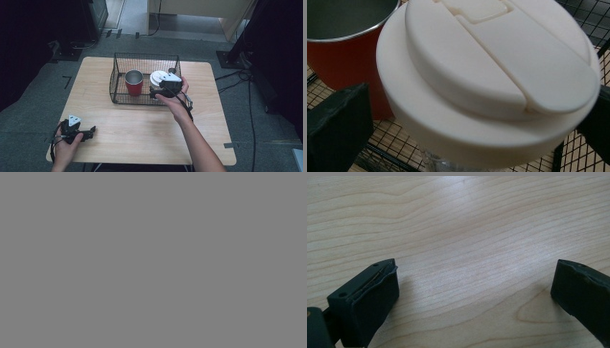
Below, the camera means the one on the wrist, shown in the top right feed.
I need the actual distance from the spot at pixel <599, 133> to the spot at pixel <414, 106>, not the on-screen one. (in meters)
Answer: 0.065 meters
I need the actual distance from the spot at pixel <472, 92> to the spot at pixel <324, 110>, not the on-screen one. (in meters)
Answer: 0.045 meters
I need the actual distance from the spot at pixel <419, 95> to the spot at pixel <601, 166>, not the on-screen one. (in meters)
Answer: 0.254 meters
